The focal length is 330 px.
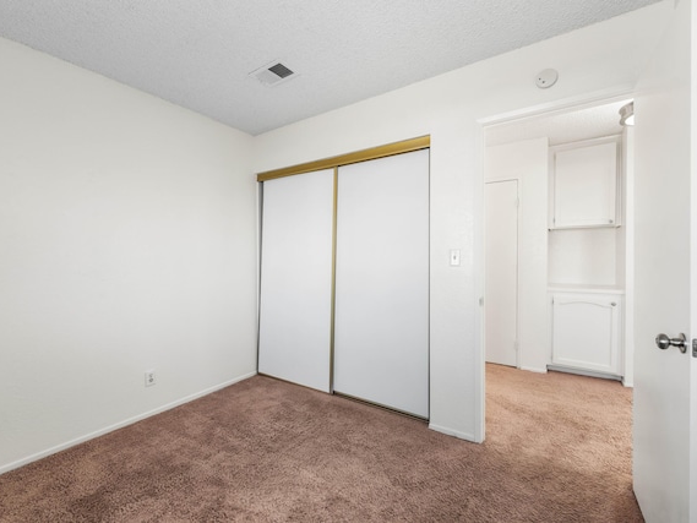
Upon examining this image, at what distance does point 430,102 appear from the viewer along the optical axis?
2.33 metres

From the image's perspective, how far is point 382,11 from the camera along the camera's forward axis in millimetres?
1696

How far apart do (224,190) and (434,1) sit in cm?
222

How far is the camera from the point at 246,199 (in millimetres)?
3288

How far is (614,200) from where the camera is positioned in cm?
349

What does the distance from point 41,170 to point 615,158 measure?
4.89 m

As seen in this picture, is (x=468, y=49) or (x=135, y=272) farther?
(x=135, y=272)

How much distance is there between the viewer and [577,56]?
6.15 ft

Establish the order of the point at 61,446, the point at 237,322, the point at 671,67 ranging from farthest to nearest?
the point at 237,322, the point at 61,446, the point at 671,67

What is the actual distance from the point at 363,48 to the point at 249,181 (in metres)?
1.80

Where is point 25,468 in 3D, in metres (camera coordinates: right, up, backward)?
(-1.85, -1.19, -1.81)

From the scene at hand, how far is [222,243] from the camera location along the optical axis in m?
3.04

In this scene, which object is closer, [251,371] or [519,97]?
[519,97]

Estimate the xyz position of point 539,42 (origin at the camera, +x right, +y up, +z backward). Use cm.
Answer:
(111, 128, -196)

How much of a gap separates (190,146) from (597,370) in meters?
4.34

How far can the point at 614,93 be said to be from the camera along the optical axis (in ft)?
5.94

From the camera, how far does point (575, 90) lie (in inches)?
74.4

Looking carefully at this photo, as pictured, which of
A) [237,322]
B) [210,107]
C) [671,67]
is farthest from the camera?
[237,322]

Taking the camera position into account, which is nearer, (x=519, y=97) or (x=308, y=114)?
(x=519, y=97)

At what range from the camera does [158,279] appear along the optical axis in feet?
8.29

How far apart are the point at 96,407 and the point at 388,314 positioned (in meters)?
2.15

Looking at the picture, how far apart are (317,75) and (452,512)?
265cm

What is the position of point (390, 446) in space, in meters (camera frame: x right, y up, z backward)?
(0.26, -1.17, -2.10)
